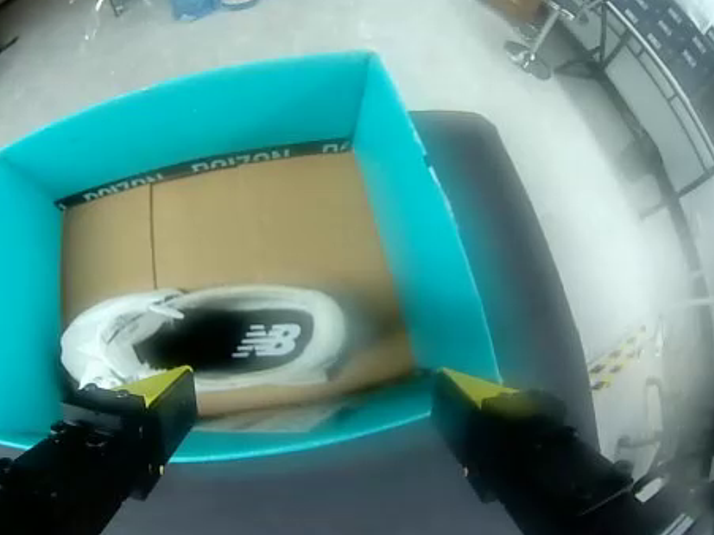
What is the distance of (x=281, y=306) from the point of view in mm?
283

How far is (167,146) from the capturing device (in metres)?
0.288

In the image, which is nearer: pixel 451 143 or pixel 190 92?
pixel 190 92

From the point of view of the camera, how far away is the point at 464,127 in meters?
0.440

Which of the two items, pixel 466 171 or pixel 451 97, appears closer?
pixel 466 171

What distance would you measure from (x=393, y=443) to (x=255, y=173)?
1.107 feet

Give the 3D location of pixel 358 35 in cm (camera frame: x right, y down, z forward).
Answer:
(4.4, -127.7, 153.2)

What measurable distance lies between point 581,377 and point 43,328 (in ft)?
2.188

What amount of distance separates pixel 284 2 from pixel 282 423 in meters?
2.217

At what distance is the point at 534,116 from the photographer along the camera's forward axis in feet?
5.149

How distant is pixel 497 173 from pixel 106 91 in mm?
1887

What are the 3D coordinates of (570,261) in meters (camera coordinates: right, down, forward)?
(1.010, -0.014, 1.340)

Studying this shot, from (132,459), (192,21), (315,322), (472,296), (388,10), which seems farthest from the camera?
(388,10)

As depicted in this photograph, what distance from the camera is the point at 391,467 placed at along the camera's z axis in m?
0.309

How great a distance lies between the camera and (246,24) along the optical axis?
144.9cm

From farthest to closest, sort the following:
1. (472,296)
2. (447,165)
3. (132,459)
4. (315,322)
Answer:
(447,165) > (315,322) > (472,296) > (132,459)

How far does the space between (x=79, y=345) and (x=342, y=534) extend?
336 mm

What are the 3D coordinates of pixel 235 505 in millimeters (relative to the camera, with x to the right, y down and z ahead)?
(-120, 256, 272)

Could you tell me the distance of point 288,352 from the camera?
283mm

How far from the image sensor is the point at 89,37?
4.306 ft

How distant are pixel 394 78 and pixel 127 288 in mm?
1574

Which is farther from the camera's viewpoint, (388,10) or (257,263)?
(388,10)

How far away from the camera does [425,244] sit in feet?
0.857
